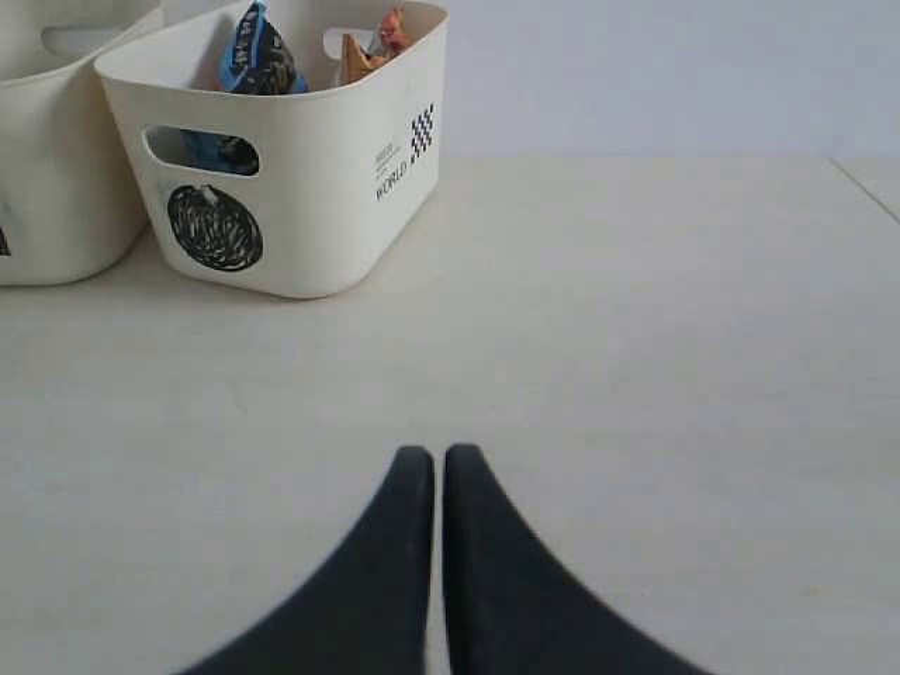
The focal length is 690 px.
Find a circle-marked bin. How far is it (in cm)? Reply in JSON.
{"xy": [301, 228], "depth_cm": 42.8}
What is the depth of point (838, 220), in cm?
55.7
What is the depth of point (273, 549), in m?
0.311
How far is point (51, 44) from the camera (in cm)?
61.0
